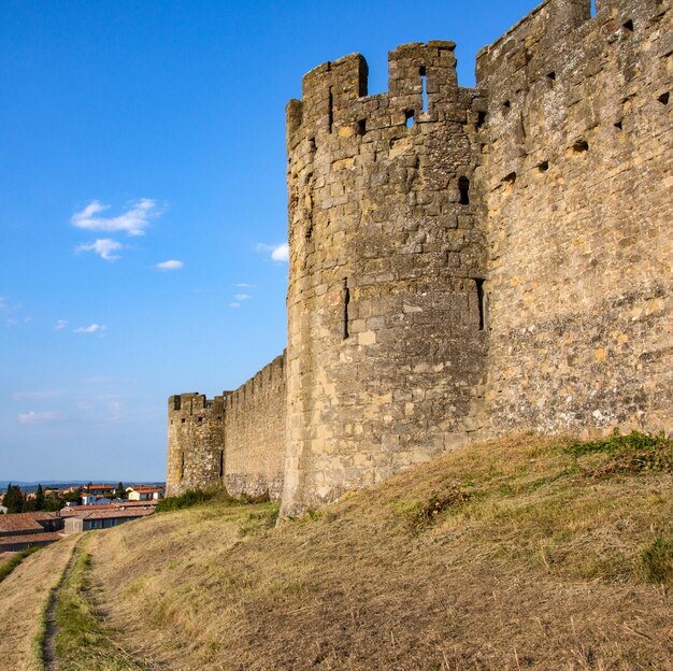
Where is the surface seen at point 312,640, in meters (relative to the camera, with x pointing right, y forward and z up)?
(-0.17, 5.75, -2.15)

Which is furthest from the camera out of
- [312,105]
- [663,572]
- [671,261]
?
[312,105]

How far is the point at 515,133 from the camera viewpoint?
37.7ft

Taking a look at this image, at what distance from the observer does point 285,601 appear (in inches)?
275

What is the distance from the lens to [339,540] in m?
8.82

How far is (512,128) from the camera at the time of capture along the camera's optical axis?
38.0 ft

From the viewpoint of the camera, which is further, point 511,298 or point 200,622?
point 511,298

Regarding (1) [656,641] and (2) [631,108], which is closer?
(1) [656,641]

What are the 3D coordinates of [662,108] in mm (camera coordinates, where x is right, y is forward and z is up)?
(3599, 8992, 2508)

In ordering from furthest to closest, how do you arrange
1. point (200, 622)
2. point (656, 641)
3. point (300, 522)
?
1. point (300, 522)
2. point (200, 622)
3. point (656, 641)

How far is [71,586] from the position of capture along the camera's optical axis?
44.1ft

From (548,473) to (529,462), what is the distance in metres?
0.76

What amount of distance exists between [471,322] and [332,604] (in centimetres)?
594

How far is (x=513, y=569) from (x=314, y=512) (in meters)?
5.48

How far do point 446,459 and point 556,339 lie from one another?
2147 mm

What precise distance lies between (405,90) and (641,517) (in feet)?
25.9

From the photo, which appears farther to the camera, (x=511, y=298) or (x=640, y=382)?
(x=511, y=298)

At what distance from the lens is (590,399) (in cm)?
976

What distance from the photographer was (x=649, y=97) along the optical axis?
9.16 metres

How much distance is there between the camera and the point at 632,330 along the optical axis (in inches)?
360

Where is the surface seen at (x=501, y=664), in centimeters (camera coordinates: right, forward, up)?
(92, 454, -183)

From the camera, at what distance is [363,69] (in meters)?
12.7

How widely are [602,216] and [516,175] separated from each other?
78.3 inches
